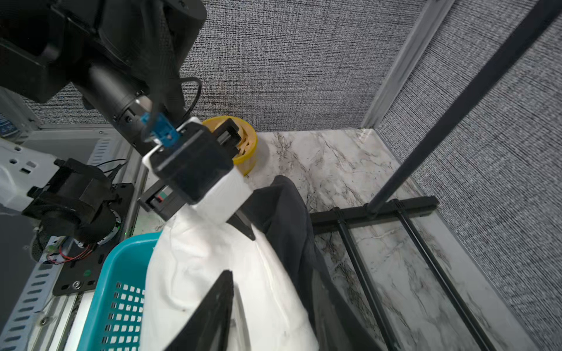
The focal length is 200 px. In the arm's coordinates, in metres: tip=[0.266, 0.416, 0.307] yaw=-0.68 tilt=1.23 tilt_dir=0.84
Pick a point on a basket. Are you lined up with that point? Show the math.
Basket: at (112, 327)
Going straight down, the gripper lands at: (257, 322)
Gap right in the image ≈ -0.167 m
Gap up in the image ≈ 0.004 m
Image right, in the arm's axes = (cos(yaw), sin(yaw)) = (cos(-0.68), sin(-0.68)) = (0.778, -0.629)
Image up, in the arm's axes = (-sin(yaw), cos(yaw)) = (0.629, 0.778)
Move = gap right * image right + gap up * image up = -0.167 * (0.778, -0.629) + 0.004 * (0.629, 0.778) = (-0.127, 0.108) m
Goal = tip + move = (0.266, 0.416) + (-0.127, 0.108) = (0.139, 0.524) m
Length of the move = sqrt((-0.127)^2 + 0.108^2) = 0.167 m
Lined up (within 0.02 m)? 0.167 >= 0.02, so no
